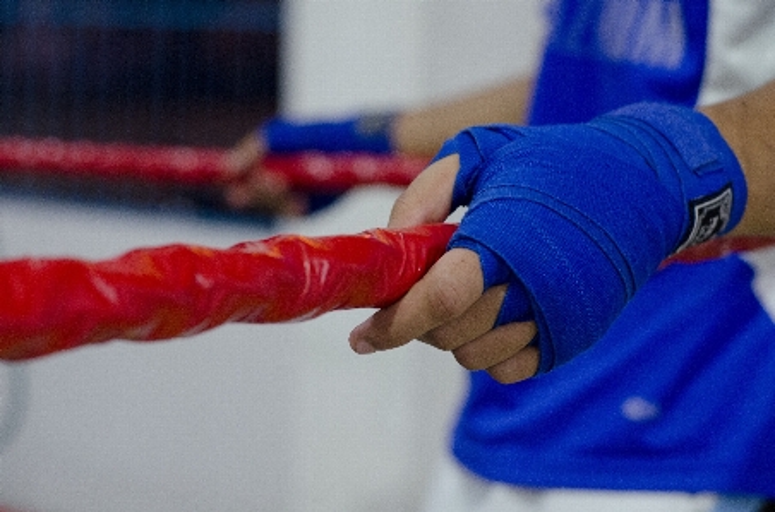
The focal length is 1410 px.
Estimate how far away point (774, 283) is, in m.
0.975
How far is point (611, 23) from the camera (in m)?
1.034
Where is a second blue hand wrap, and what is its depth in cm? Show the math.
Pixel: (588, 211)
Edges: (451, 245), (732, 153)
Size in pixels = sqrt((732 - 451)^2 + (245 - 153)^2) = 296 px
Physical size: about 15.0 cm
Distance from the camera = focal length * physical size / size in pixels = 1410 * 15.0 / 296 = 71.5 cm
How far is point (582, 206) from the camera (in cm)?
70.0
